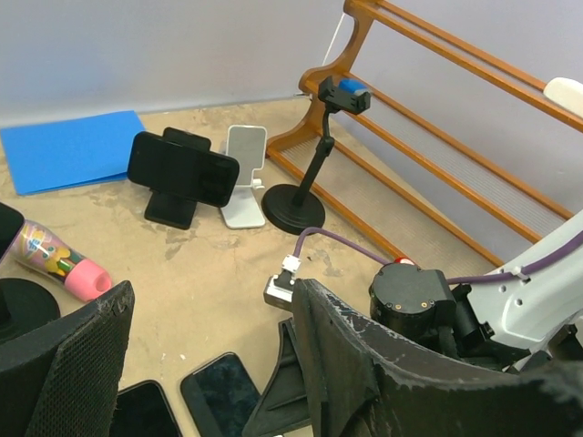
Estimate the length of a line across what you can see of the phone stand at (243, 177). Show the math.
True size ≈ 15.5 cm
Opposite edges: (243, 228), (244, 126)
Apparent size = √((244 - 243)² + (228 - 126)²) = 102 px
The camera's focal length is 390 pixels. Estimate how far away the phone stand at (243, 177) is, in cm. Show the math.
Depth = focal length × true size / apparent size = 390 × 15.5 / 102 = 59.3 cm
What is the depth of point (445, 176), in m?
0.582
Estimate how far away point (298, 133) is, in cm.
80.0
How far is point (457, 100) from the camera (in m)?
0.773
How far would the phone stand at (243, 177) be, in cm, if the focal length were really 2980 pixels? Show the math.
Depth = focal length × true size / apparent size = 2980 × 15.5 / 102 = 452.8 cm
